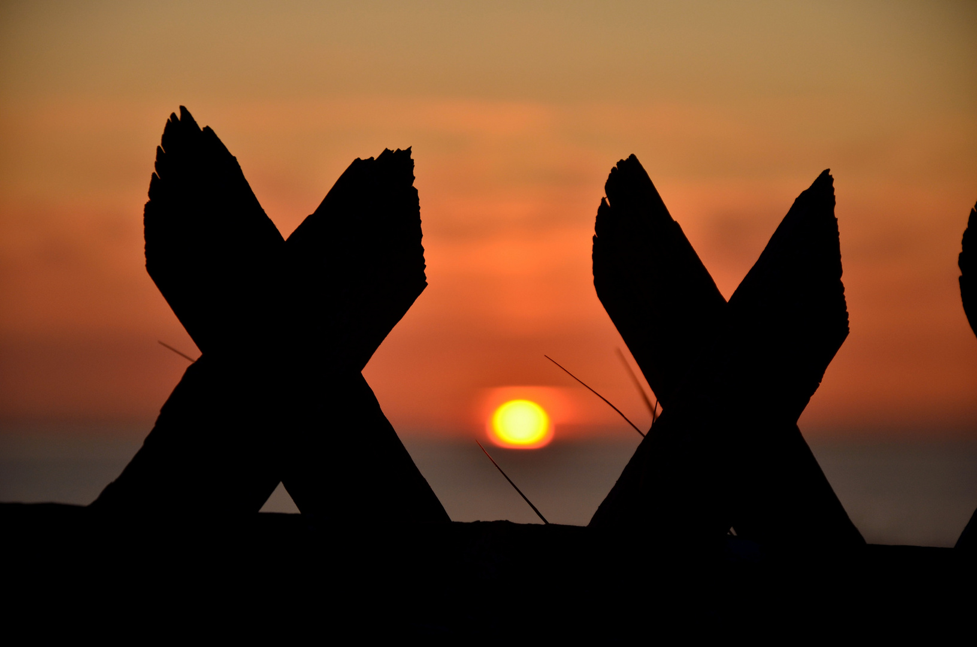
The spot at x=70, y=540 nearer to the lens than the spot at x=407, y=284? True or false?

true

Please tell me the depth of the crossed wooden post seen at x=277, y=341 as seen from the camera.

87.6 centimeters

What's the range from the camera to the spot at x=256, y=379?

86.5 centimeters

